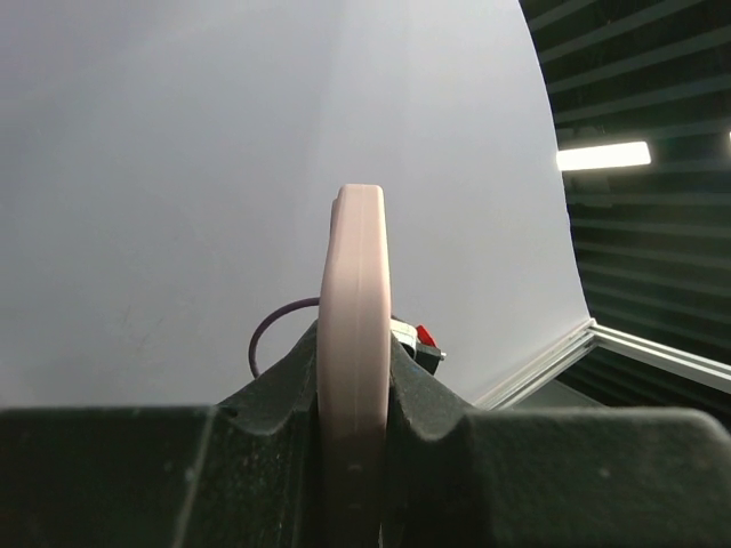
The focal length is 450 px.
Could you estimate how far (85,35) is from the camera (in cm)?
57.0

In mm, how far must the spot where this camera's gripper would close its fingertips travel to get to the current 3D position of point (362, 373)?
68

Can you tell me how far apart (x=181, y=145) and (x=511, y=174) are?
1.771 feet

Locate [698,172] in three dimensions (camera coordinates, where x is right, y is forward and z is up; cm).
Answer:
(172.6, 223.4, 53.0)

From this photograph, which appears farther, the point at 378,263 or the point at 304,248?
the point at 304,248

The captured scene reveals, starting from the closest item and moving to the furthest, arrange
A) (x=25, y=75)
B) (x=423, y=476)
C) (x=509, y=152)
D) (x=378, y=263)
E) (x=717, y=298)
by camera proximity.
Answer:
(x=423, y=476), (x=378, y=263), (x=25, y=75), (x=509, y=152), (x=717, y=298)

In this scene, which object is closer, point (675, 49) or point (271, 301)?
point (271, 301)

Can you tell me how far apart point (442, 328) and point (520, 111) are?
398 mm

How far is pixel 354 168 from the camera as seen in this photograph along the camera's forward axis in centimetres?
68.5

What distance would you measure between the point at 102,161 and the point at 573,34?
2.779 metres

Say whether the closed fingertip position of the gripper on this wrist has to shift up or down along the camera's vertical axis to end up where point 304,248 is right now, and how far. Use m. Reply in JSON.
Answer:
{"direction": "up", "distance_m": 0.063}

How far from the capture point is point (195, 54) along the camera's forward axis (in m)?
0.601

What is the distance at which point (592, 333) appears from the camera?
0.931m

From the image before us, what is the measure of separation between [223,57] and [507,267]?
1.931 feet

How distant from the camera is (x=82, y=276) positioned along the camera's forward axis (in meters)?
0.608

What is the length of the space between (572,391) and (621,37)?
8.089 ft

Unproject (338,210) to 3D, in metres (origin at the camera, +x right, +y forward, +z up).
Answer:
(-0.004, 0.109, 0.016)

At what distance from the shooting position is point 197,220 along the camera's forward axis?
0.635m

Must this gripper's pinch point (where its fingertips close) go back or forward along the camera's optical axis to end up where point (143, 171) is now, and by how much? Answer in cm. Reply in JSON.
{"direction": "forward", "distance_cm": 45.5}

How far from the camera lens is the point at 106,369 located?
642mm

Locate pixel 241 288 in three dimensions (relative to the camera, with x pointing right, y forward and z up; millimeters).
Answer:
(-174, 676, -16)

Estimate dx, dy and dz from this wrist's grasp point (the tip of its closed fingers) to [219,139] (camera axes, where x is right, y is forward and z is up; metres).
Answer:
(-0.190, 0.473, 0.210)

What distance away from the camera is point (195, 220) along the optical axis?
635 mm

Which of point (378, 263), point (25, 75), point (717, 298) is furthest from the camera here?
point (717, 298)

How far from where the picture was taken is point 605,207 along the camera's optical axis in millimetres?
2802

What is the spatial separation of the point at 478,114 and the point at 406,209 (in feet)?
0.642
